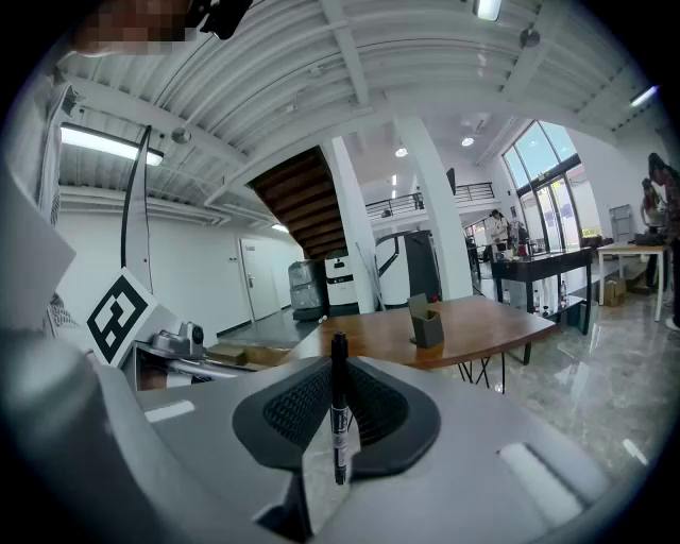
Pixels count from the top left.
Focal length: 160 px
| the black marker at column 340, row 409-the point at column 464, row 288 closer to camera | the black marker at column 340, row 409 |
| camera range to the point at column 451, row 139 | 10.3 feet |
| range to the point at column 355, row 194 | 6.9 feet |
| depth of the point at column 344, row 268 | 7.3 feet |
